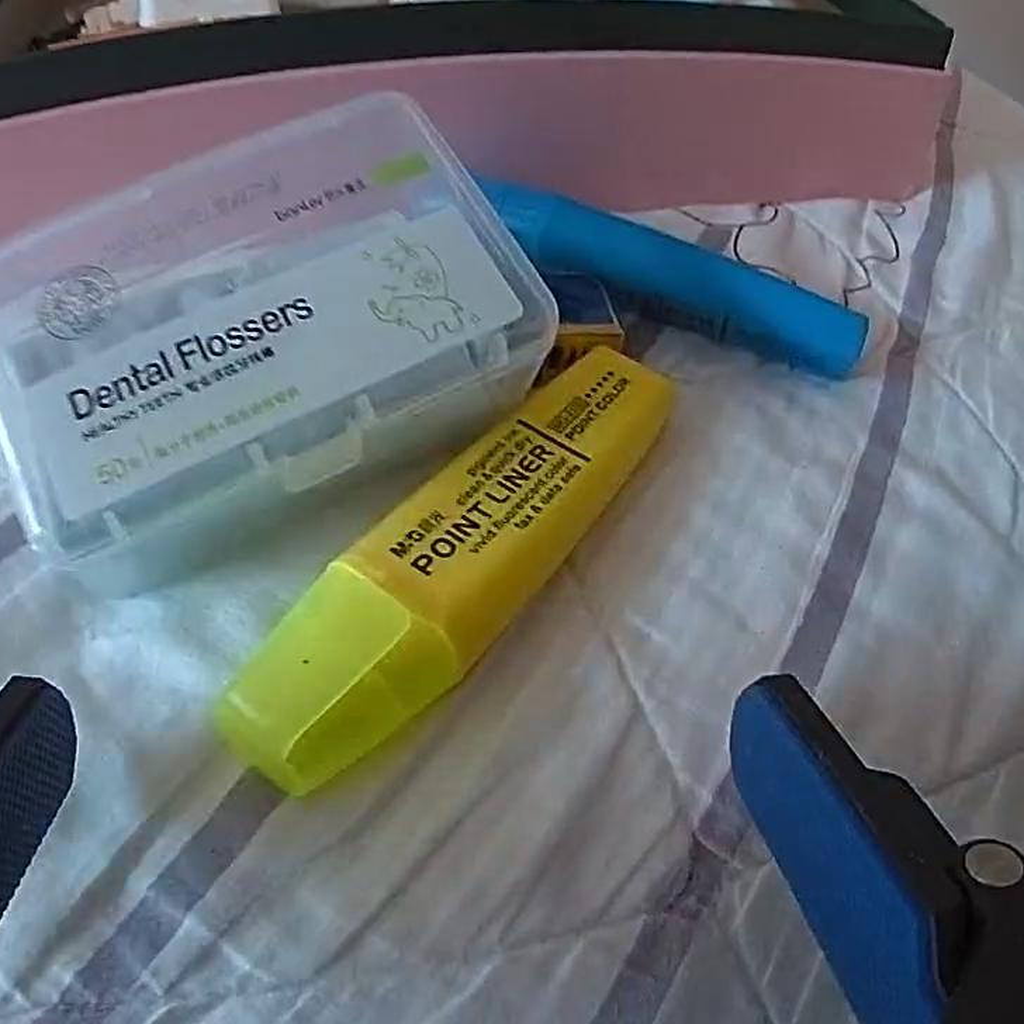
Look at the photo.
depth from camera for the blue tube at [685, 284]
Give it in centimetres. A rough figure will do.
17cm
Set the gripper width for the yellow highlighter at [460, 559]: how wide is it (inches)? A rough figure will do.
1in
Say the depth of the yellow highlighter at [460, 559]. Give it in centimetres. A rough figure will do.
13cm
